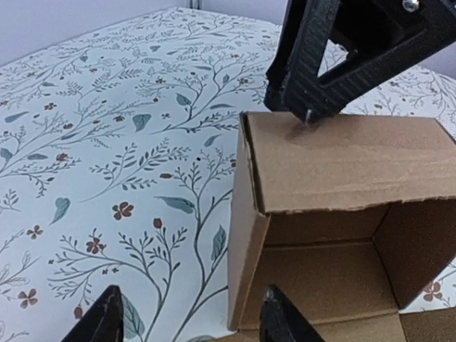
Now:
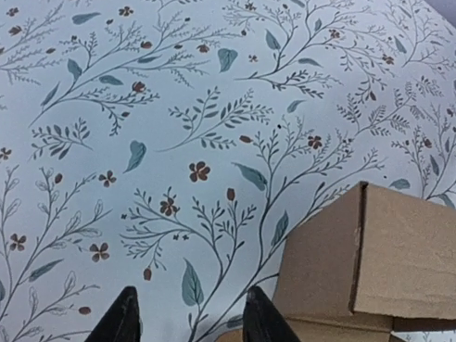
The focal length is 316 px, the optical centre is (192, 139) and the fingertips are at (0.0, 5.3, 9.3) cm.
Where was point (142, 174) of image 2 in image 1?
[67, 223]
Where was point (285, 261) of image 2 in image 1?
[229, 269]
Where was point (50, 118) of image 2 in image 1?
out of view
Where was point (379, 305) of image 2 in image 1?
[302, 201]
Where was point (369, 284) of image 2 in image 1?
[278, 184]
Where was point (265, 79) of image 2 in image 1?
[179, 127]
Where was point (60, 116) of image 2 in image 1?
out of view
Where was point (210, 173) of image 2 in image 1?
[134, 210]
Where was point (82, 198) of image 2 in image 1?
[10, 253]
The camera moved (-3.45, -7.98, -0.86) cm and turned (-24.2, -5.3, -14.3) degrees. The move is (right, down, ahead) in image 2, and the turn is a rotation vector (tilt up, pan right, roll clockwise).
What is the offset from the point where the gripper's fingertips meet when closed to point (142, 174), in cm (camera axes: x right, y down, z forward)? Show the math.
Same point in image 1: (67, 223)
Lens distortion: large, but it has little effect on this depth
Without the rotation = (67, 223) rotated by (24.2, 5.3, 14.3) degrees = (100, 59)
Shift in y = 59 − 174 = -115 px
Pixels from centre = 59 − 139 = -80 px
Depth = (focal length × move down − pixels from centre × move ahead) / shift = (316 × (-7.98) − (-80) × (-0.86)) / (-115) = (-2521.68 − 68.8) / (-115) = -2590.48 / (-115) = 22.5 cm
Right of the camera = (x − centre x) × depth / focal length = (142 − 192) × 22.5 / 316 = -3.6 cm
Down from the camera = (y − centre y) × depth / focal length = (174 − 139) × 22.5 / 316 = 2.5 cm
From the fingertips = (right, down, depth) − fingertips = (-3.6, 2.5, 22.5) − (0.0, 5.3, 9.3) = (-3.6, -2.8, 13.2) cm
Is that point where the fingertips would close? no
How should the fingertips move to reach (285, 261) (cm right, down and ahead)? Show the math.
Same point in image 1: (229, 269)
Lens distortion: large, but it has little effect on this depth
Without the rotation = (229, 269) rotated by (24.2, 5.3, 14.3) degrees = (240, 139)
Shift in y = 139 − 261 = -122 px
Pixels from centre = 139 − 139 = 0 px
Depth = (focal length × move down − pixels from centre × move ahead) / shift = (316 × (-7.98) − 0 × (-0.86)) / (-122) = (-2521.68 − 0) / (-122) = -2521.68 / (-122) = 20.7 cm
Right of the camera ≈ 6.6 cm
Down from the camera ≈ 8.7 cm
From the fingertips = (right, down, depth) − fingertips = (6.6, 8.7, 20.7) − (0.0, 5.3, 9.3) = (6.6, 3.4, 11.4) cm
Is that point where the fingertips would close? no
